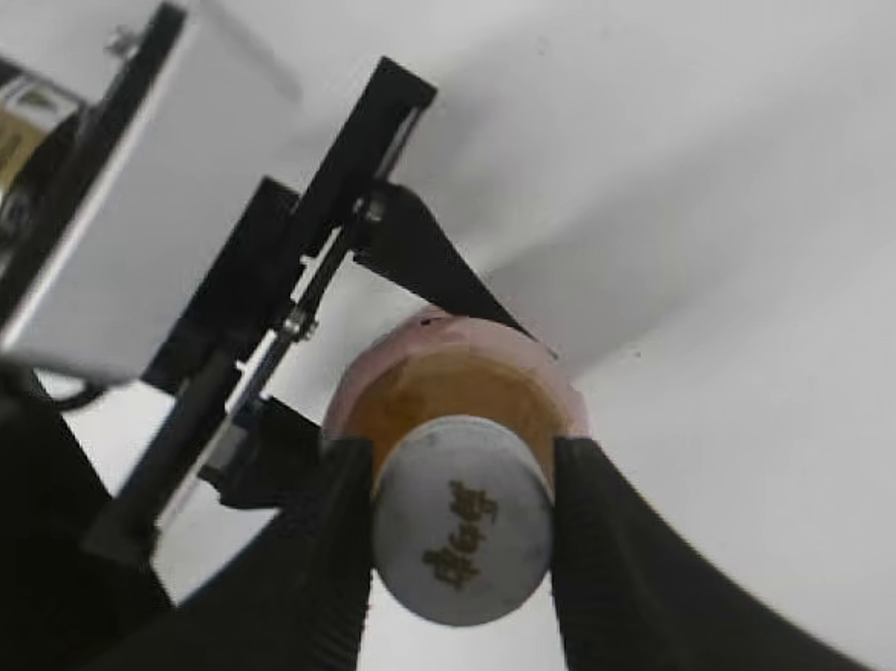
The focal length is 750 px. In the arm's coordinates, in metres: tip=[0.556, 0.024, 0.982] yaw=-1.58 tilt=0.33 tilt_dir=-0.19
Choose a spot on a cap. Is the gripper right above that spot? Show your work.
Cap: at (462, 525)
Going straight down, the gripper lands at: (466, 496)
Error right in the image ≈ -0.001 m
Error up in the image ≈ -0.002 m
Image right, in the arm's axes = (cos(yaw), sin(yaw)) = (cos(-1.58), sin(-1.58)) = (-0.009, -1.000)
Image up, in the arm's axes = (-sin(yaw), cos(yaw)) = (1.000, -0.009)
Move = error right · image right + error up · image up = -0.001 · (-0.009, -1.000) + (-0.002) · (1.000, -0.009) = (-0.002, 0.001) m
Target = tip + move = (0.556, 0.024) + (-0.002, 0.001) = (0.554, 0.025) m
Length of the move = √((-0.002)² + 0.001²) = 0.002 m
Lined up (within 0.02 m)? 0.002 < 0.02, so yes
